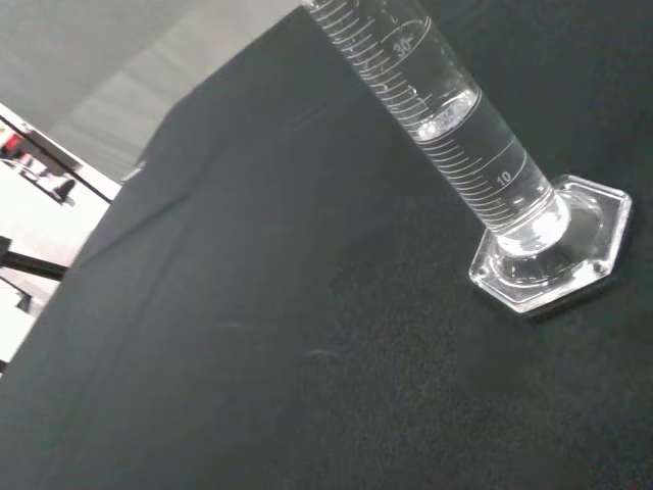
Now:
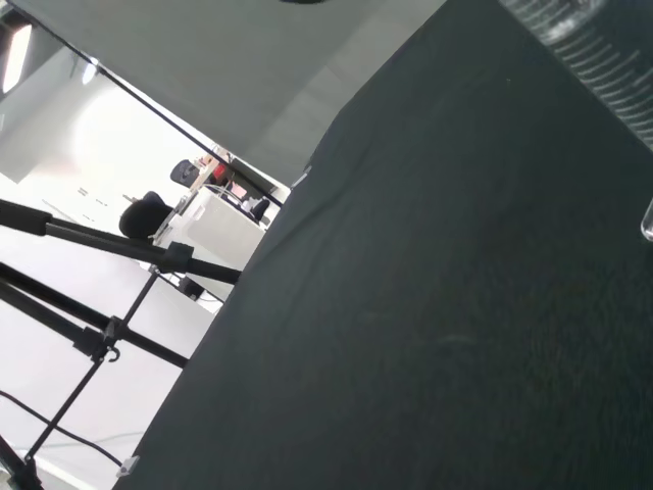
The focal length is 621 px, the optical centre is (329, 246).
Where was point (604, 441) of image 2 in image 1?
[446, 436]
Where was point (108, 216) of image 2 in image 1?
out of view
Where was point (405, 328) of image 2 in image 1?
[270, 340]
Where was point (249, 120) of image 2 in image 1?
[57, 95]
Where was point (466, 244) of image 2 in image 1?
[324, 267]
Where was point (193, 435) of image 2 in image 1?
[30, 442]
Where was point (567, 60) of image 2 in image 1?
[431, 156]
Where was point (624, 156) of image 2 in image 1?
[453, 208]
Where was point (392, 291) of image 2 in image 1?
[254, 304]
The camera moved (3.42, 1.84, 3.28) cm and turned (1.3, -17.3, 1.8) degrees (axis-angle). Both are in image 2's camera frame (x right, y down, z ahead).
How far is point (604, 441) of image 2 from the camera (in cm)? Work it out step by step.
Match in image 1: (446, 436)
Lens distortion: small
Without the rotation = (446, 436) rotated by (-1.3, 17.3, -1.8) degrees = (668, 467)
Shift in x = 668 − 604 = 64 px
Pixels from centre = 668 − 329 = 339 px
Depth = (focal length × move right − pixels from centre × move ahead) ÷ shift = (621 × 3.42 − 339 × 3.28) ÷ 64 = (2123.82 − 1111.92) ÷ 64 = 1011.9 ÷ 64 = 15.8 cm
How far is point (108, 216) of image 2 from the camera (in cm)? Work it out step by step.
Match in image 1: out of view, so can't triangulate
Depth ≈ 763.4 cm
